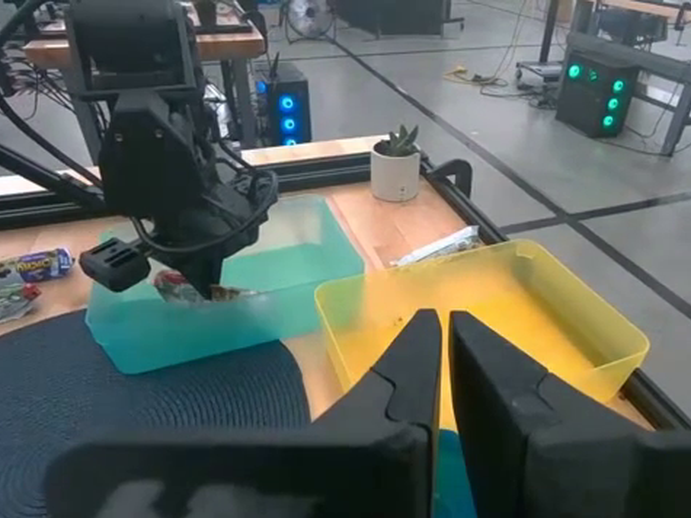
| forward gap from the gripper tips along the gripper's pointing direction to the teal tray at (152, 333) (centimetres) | 26.9 |
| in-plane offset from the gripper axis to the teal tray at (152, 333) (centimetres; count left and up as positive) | 22.8, -15.4 |
